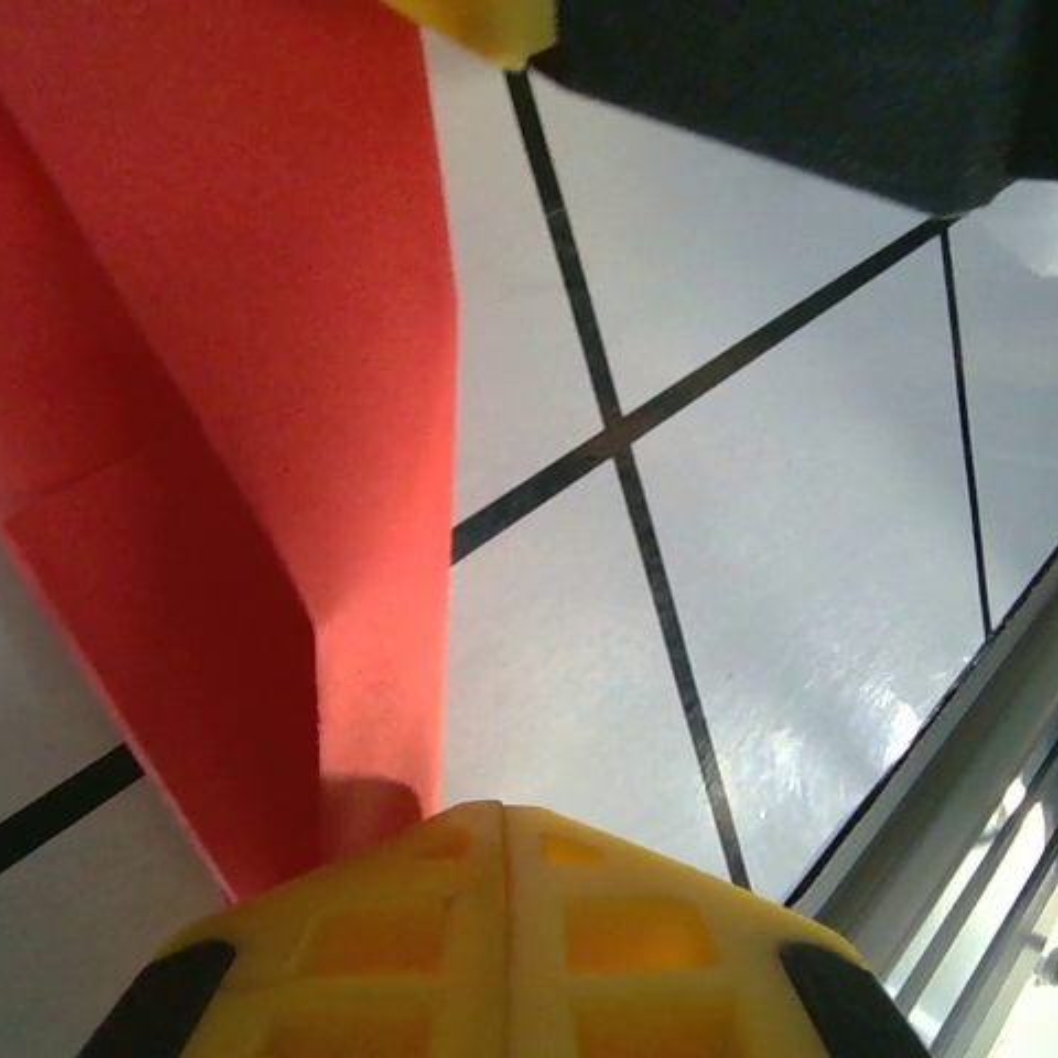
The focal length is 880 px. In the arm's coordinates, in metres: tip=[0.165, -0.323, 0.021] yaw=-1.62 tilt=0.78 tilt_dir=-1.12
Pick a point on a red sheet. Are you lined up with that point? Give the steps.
Red sheet: at (128, 241)
Going straight down, the gripper lands at: (430, 816)
Gap right in the picture ≈ -0.032 m
Gap up in the picture ≈ 0.061 m
Picture right, in the arm's axes = (cos(yaw), sin(yaw)) = (cos(-1.62), sin(-1.62)) = (-0.049, -0.999)
Picture up, in the arm's axes = (-sin(yaw), cos(yaw)) = (0.999, -0.049)
Move = gap right · picture right + gap up · picture up = -0.032 · (-0.049, -0.999) + 0.061 · (0.999, -0.049) = (0.063, 0.029) m
Goal = tip + move = (0.165, -0.323) + (0.063, 0.029) = (0.228, -0.294) m
Distance to move = √(0.063² + 0.029²) = 0.069 m
Lined up (within 0.02 m)? 0.069 ≥ 0.02, so no
